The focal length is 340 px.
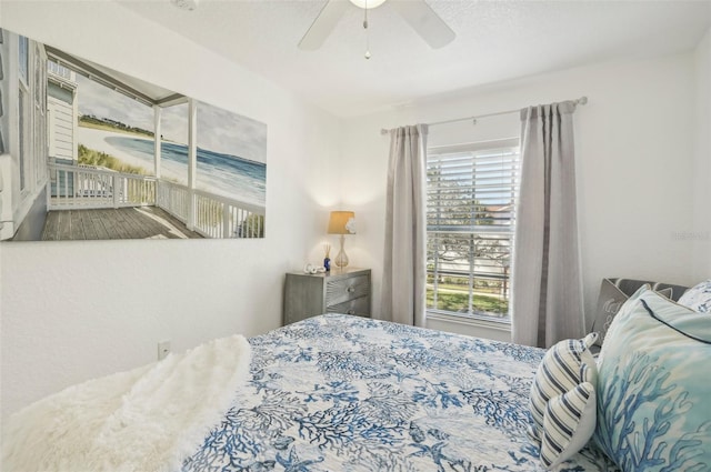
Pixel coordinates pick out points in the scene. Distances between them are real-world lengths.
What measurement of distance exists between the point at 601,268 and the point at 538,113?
1260mm

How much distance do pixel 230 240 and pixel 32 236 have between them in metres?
1.13

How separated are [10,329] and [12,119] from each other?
3.14 ft

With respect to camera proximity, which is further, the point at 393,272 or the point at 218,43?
the point at 393,272

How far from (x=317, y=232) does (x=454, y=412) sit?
258cm

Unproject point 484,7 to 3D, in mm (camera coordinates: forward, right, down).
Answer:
(1884, 711, -1258)

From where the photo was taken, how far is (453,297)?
3193mm

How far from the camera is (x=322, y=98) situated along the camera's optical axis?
10.5ft

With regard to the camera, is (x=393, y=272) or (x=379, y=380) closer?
(x=379, y=380)

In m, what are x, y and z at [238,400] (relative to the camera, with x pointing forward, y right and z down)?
(1.14, -0.39, 0.55)

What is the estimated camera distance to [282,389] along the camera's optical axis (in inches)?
48.6

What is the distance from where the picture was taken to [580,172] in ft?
8.50

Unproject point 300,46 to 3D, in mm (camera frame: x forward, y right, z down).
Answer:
(1806, -290, -1001)

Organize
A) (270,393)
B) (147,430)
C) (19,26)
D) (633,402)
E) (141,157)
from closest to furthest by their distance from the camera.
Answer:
(633,402), (147,430), (270,393), (19,26), (141,157)

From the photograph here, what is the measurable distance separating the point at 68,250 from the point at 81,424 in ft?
3.86

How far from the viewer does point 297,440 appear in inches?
36.9

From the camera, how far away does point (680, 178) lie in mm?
2307

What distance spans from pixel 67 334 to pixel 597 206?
11.3ft

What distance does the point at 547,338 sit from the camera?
254cm

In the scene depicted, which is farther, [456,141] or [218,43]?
[456,141]

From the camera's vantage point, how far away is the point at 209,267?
244cm

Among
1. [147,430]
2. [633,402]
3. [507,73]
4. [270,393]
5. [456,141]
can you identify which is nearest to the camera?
[633,402]

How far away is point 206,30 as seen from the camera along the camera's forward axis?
2156mm
